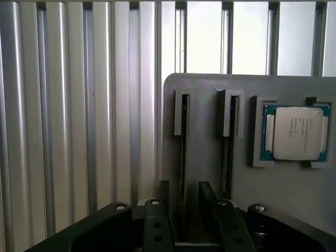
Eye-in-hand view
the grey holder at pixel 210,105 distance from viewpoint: 17.4 centimetres
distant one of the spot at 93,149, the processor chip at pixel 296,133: the spot at 93,149
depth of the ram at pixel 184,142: 16.5 centimetres
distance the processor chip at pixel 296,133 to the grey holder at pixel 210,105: 7.1 centimetres
